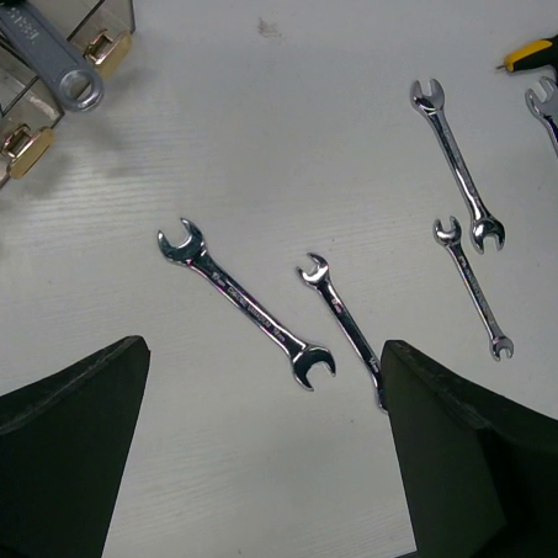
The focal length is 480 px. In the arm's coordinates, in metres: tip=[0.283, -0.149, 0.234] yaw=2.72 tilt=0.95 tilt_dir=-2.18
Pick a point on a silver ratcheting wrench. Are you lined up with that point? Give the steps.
Silver ratcheting wrench: at (72, 79)
Going straight down, the gripper lands at: (201, 327)
Gap right in the picture ≈ -0.080 m
Gap up in the picture ≈ 0.139 m
Picture right, in the arm's axes = (cos(yaw), sin(yaw)) = (cos(2.72), sin(2.72)) = (-0.912, 0.409)
Picture up, in the arm's axes = (-sin(yaw), cos(yaw)) = (-0.409, -0.912)
Move = gap right * picture right + gap up * picture up = -0.080 * (-0.912, 0.409) + 0.139 * (-0.409, -0.912) = (0.016, -0.159) m
Goal = tip + move = (0.283, -0.149) + (0.016, -0.159) = (0.299, -0.308) m
Distance to move = sqrt(0.016^2 + (-0.159)^2) = 0.160 m
Lined up (within 0.02 m)? 0.160 >= 0.02, so no
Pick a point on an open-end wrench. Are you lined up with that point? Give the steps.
Open-end wrench: at (450, 239)
Going straight down, the gripper lands at: (201, 327)
Gap right in the picture ≈ 0.205 m
Gap up in the picture ≈ 0.072 m
Picture right, in the arm's axes = (cos(yaw), sin(yaw)) = (cos(2.72), sin(2.72)) = (-0.912, 0.409)
Picture up, in the arm's axes = (-sin(yaw), cos(yaw)) = (-0.409, -0.912)
Move = gap right * picture right + gap up * picture up = 0.205 * (-0.912, 0.409) + 0.072 * (-0.409, -0.912) = (-0.216, 0.018) m
Goal = tip + move = (0.283, -0.149) + (-0.216, 0.018) = (0.067, -0.131) m
Distance to move = sqrt((-0.216)^2 + 0.018^2) = 0.217 m
Lined up (within 0.02 m)? 0.217 >= 0.02, so no
